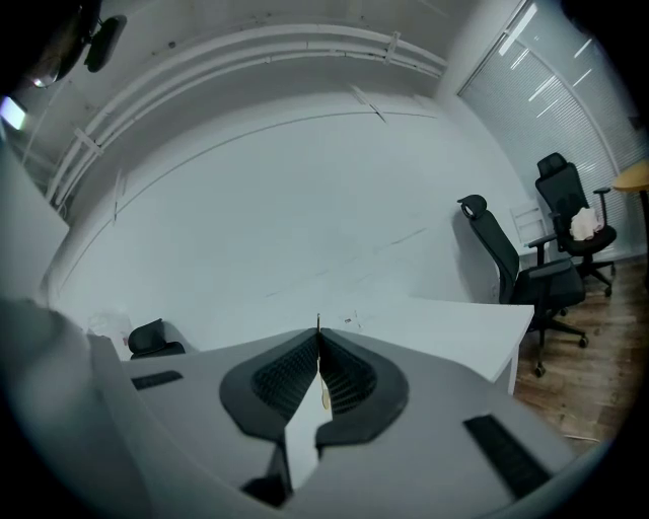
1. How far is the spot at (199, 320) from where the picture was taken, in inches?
26.0 in.
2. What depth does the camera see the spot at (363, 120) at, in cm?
99.1 cm.
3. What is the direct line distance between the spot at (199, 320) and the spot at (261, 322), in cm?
36.9 cm.
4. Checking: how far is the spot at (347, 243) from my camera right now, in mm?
800 mm.
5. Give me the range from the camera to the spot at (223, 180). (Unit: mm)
798 mm.
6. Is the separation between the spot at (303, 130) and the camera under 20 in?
No.
